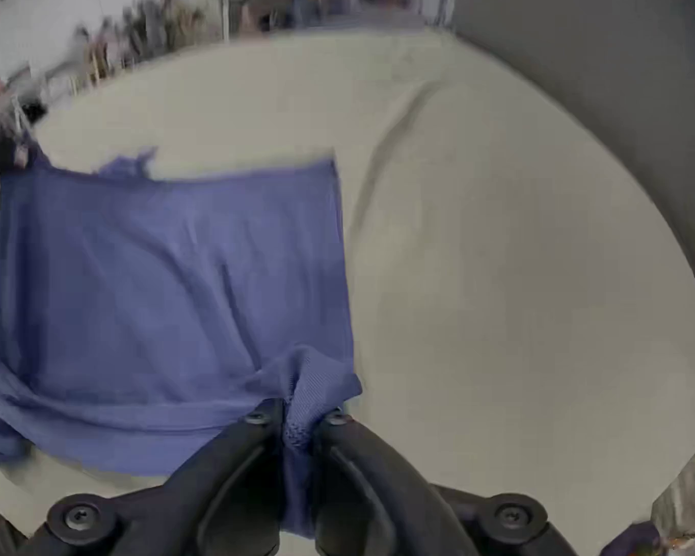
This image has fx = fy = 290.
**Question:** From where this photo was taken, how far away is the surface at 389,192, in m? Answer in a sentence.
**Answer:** The depth is 0.336 m.

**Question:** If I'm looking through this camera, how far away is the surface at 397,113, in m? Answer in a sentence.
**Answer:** Its depth is about 0.469 m.

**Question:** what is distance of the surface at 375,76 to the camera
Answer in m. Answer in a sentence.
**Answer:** The camera is 0.611 m from the surface at 375,76.

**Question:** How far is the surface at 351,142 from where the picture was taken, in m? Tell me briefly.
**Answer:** Around 0.406 m.

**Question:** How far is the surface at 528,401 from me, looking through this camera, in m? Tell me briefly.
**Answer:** Approximately 0.202 m.

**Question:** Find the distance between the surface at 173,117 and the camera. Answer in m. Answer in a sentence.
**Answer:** Its depth is about 0.552 m.

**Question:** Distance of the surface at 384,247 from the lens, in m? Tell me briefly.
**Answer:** Looks like 0.292 m.

